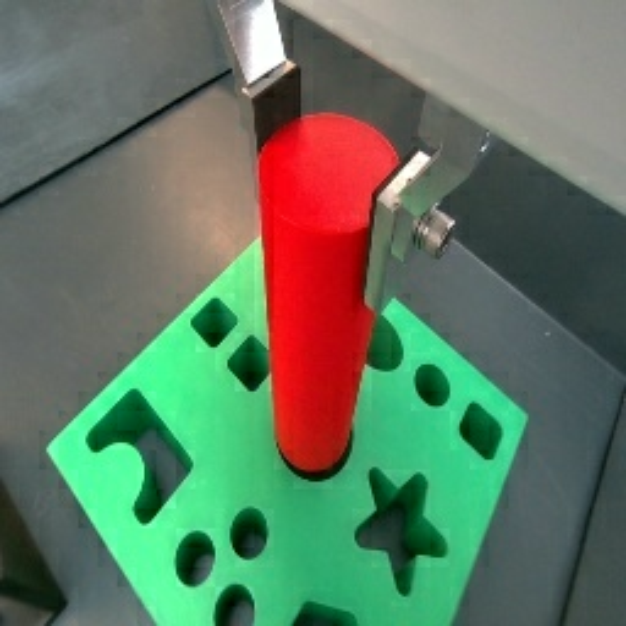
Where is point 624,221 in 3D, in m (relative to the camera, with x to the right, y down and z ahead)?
(0.264, -0.057, 0.313)

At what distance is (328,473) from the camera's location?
0.797 ft

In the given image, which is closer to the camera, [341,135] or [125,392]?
[341,135]

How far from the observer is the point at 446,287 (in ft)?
1.277

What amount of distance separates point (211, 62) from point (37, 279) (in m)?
0.310

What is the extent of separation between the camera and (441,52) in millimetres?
71

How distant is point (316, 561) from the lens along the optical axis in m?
0.218

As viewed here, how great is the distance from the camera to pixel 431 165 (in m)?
0.102

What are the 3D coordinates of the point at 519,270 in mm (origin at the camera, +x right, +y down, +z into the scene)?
(218, -33, 386)

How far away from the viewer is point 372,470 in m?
0.249

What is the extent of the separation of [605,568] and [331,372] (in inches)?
9.56

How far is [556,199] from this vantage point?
34.0 cm

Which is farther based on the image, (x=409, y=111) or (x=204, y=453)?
(x=409, y=111)

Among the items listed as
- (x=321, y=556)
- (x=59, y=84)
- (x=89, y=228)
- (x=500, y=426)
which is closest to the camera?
(x=321, y=556)

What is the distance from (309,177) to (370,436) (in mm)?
166

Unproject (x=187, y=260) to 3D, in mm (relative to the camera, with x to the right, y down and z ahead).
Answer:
(-118, -39, 377)

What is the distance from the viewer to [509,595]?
0.266 metres

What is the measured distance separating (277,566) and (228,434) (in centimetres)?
6.7

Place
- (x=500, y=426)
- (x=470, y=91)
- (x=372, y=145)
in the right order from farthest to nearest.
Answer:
(x=500, y=426) > (x=372, y=145) > (x=470, y=91)

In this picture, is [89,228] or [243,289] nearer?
[243,289]

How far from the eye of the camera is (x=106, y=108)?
437mm

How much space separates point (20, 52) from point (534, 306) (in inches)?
22.08

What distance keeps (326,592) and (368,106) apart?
0.360 meters
